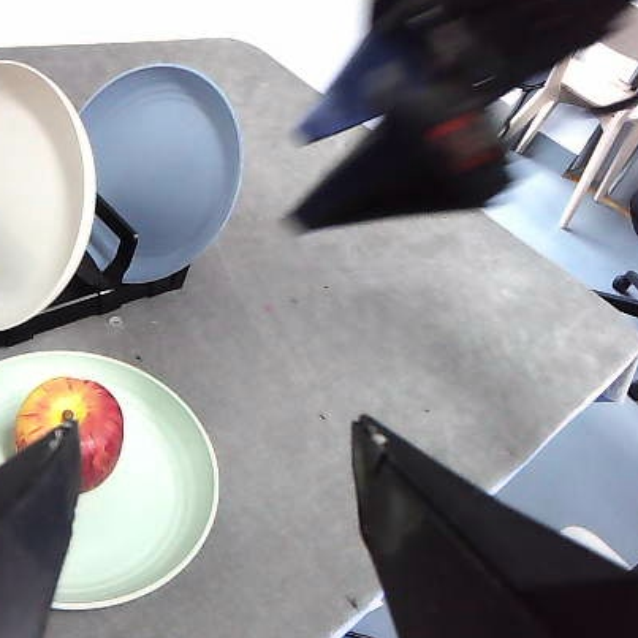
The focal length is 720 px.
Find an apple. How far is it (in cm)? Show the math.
Location: (59, 399)
Edge pixels: (27, 396), (118, 456)
Size in pixels = √((118 − 27)² + (456 − 396)²) = 109 px
Real size ≈ 7.2 cm
Depth = focal length × real size ÷ size in pixels = 720 × 7.2 ÷ 109 = 47.6 cm
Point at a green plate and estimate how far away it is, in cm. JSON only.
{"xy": [140, 526], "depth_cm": 48.5}
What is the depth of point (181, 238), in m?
0.62
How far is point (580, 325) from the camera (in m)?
0.84
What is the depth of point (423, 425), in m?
0.64
